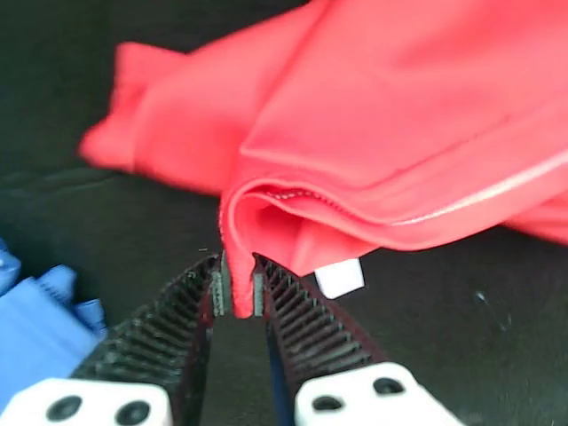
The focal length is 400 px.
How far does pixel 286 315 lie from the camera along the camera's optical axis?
0.103 meters

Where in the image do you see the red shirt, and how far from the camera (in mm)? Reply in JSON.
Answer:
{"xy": [373, 133], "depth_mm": 170}

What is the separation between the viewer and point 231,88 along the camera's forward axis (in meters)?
0.170

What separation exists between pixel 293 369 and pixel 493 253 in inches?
7.29

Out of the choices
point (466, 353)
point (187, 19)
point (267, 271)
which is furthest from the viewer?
point (466, 353)

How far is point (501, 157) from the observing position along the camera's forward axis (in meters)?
0.168

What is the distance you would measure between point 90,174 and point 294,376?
0.552 feet

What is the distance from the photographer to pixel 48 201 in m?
0.213

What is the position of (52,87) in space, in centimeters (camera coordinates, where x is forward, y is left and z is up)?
(19.2, 10.5, 5.7)

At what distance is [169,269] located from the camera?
22.4 cm

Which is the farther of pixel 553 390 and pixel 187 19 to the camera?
pixel 553 390

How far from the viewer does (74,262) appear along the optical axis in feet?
0.741

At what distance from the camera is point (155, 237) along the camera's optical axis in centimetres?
21.8

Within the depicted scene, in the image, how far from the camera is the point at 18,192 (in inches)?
8.33

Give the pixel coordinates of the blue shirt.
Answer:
(40, 329)

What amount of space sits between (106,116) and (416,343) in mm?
217

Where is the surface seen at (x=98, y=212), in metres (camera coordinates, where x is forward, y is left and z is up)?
(0.216, 0.093, -0.003)

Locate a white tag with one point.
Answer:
[339,278]

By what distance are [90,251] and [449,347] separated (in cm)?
21.8
